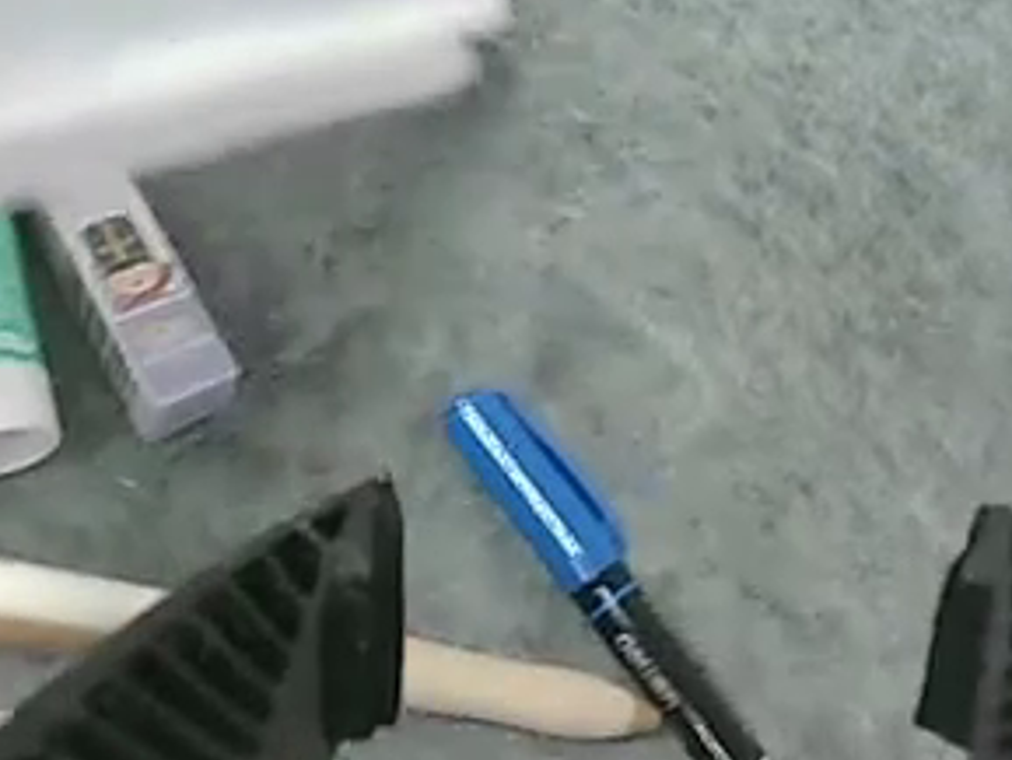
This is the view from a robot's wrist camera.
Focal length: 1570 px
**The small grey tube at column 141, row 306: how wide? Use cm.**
Just about 1.9 cm.

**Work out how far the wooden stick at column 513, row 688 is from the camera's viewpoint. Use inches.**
Somewhere near 10.3 in.

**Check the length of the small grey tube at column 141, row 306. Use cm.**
My estimate is 4.4 cm.

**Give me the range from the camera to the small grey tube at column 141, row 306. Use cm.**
Estimated at 27.1 cm.

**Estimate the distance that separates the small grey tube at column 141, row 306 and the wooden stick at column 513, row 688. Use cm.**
Best guess: 9.0 cm.

